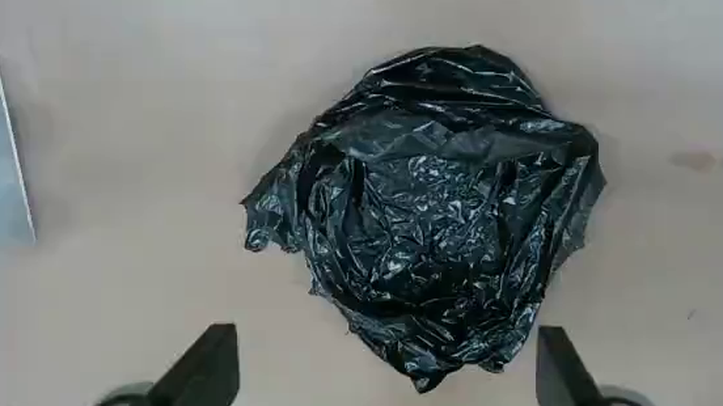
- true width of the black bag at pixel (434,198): 0.324m
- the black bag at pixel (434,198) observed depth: 0.600m
